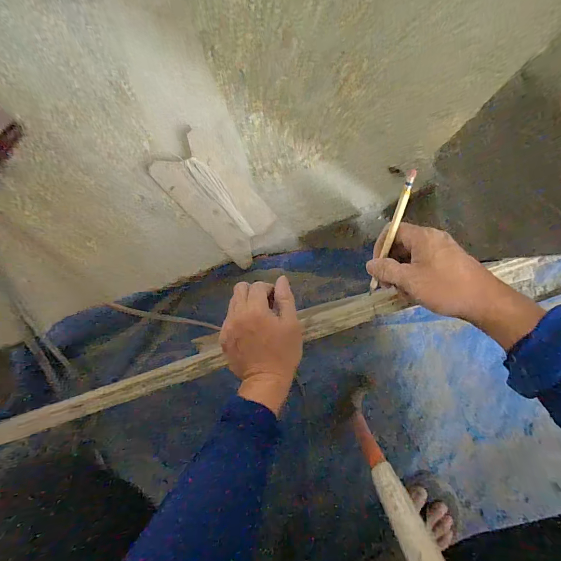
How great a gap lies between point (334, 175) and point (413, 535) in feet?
1.456

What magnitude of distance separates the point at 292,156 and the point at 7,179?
46.8 centimetres

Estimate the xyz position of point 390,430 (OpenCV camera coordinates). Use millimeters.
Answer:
(177, 241, 533)

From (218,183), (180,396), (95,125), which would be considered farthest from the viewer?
(95,125)

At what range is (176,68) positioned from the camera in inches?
20.19

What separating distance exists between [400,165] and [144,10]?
46.2 cm

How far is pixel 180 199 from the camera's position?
19.91 inches

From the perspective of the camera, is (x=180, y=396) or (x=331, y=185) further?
(x=331, y=185)

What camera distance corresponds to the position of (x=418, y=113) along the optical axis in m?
0.467

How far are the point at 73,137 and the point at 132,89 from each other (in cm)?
12.4

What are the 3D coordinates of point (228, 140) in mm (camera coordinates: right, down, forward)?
(-78, -211, 499)

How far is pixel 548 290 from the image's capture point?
50.1cm

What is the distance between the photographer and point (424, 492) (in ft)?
1.679

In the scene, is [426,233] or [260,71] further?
[260,71]

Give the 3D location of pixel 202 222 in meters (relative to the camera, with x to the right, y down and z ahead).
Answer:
(-0.119, -0.089, 0.505)

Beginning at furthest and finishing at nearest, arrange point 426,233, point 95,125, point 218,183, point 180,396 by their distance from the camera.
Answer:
point 95,125
point 218,183
point 180,396
point 426,233

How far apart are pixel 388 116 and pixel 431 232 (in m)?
0.244

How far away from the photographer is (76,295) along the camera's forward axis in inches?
22.70

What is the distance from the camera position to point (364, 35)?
1.549 ft

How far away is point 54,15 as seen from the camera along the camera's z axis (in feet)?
1.757

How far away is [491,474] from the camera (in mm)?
519

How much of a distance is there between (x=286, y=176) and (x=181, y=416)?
362mm

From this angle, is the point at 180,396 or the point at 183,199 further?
the point at 183,199
